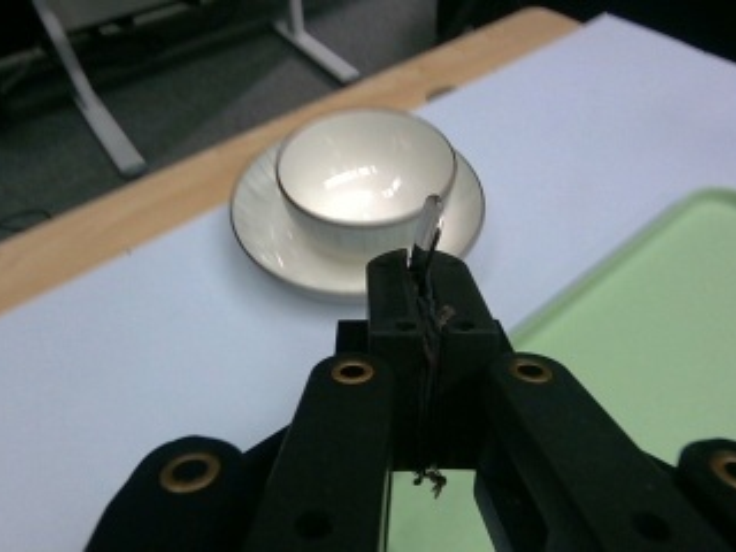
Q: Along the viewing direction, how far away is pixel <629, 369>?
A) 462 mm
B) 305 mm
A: B
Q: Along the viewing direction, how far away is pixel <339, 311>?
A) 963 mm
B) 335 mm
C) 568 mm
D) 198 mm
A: B
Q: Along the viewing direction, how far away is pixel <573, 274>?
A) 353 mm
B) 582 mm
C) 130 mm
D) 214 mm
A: A
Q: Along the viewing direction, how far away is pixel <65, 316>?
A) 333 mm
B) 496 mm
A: A
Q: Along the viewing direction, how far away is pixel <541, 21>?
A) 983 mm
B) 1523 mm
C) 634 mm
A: C
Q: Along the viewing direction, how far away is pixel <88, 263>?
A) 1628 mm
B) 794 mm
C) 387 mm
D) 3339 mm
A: C
